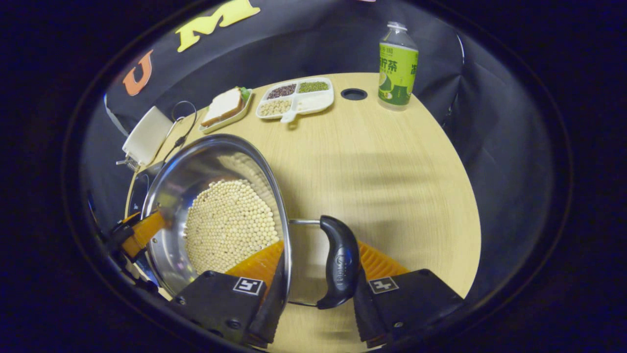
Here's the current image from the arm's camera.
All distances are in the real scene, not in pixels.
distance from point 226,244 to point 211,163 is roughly five inches
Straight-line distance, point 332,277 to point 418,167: seven inches.
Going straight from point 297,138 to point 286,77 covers sixteen inches.
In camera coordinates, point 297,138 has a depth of ten inches.
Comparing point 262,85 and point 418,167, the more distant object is point 262,85.
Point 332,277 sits three inches from the camera.
